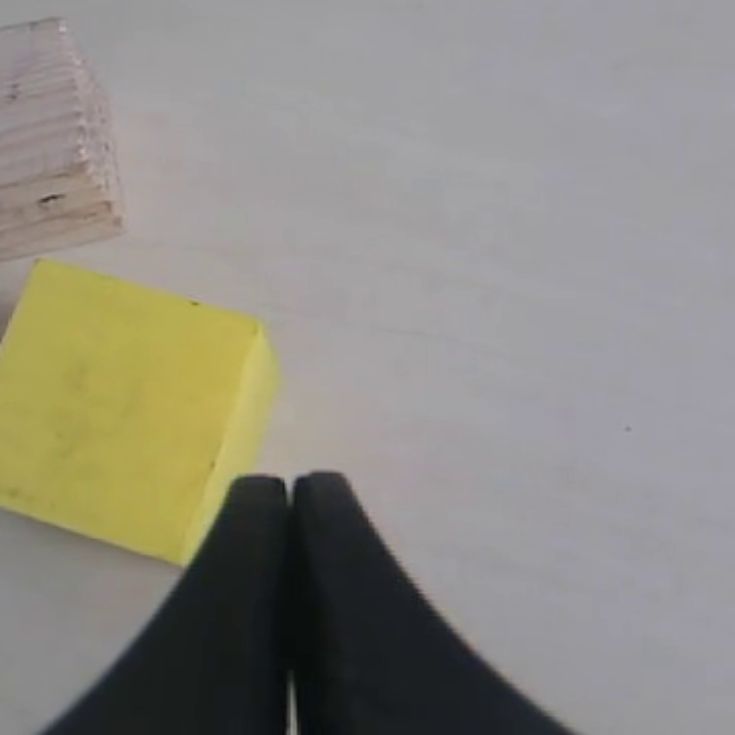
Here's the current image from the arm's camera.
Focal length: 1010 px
Q1. How far left or right of the fingertips is the yellow cube at (123, 406)?
A. 0.036 meters right B. 0.036 meters left
A1. B. 0.036 meters left

Q2. How far does the smallest pale cube at (5, 123) sit to either side of the jaws?
A. 0.074 meters left B. 0.074 meters right
A2. A. 0.074 meters left

Q3. How far ahead of the fingertips, along the gripper's axis, is the yellow cube at (123, 406)?
A. 0.110 meters B. 0.233 meters
A3. A. 0.110 meters

Q4. How far forward is the smallest pale cube at (5, 123), measured from the fingertips along where the gripper points?
A. 0.172 meters B. 0.093 meters C. 0.027 meters D. 0.050 meters
A4. A. 0.172 meters

